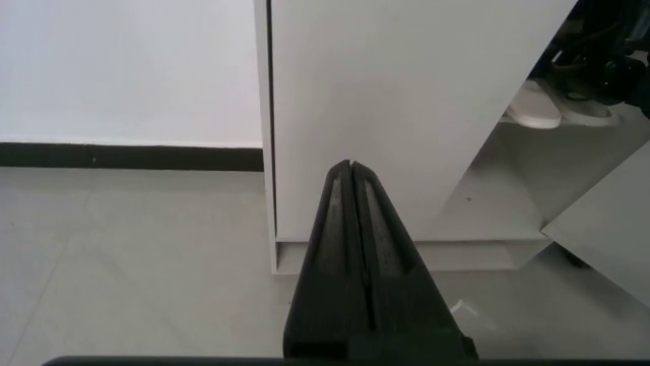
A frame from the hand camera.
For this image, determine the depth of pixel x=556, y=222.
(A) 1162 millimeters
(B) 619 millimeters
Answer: B
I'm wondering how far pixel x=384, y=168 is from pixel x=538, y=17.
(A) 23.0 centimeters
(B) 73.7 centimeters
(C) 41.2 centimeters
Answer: A
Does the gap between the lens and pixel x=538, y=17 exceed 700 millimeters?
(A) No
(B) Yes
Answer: A
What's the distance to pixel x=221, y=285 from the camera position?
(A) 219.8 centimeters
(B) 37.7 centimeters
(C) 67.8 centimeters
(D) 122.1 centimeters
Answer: C
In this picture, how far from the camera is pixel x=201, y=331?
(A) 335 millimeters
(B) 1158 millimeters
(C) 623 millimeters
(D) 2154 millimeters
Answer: C
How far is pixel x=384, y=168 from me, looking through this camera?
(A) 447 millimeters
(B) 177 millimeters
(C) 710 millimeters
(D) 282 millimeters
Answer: A
